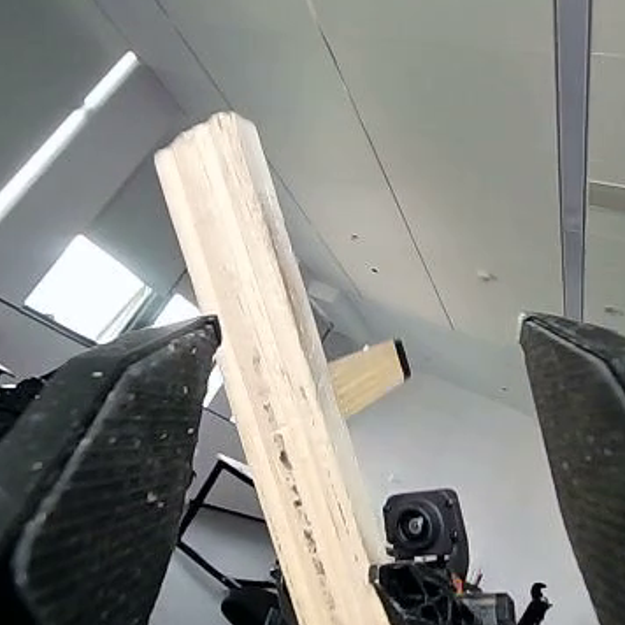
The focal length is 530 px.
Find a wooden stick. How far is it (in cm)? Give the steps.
Position in the image: (276, 420)
Endpoints: (234, 417), (331, 387)
Span in pixels = √((331 − 234)² + (417 − 387)²) = 102 px
Physical span ≈ 3.7 cm
Distance = focal length × physical span / span in pixels = 530 × 3.7 / 102 = 19.2 cm
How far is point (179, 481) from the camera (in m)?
0.084
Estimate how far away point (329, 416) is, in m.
0.189
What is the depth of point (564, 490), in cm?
8.3
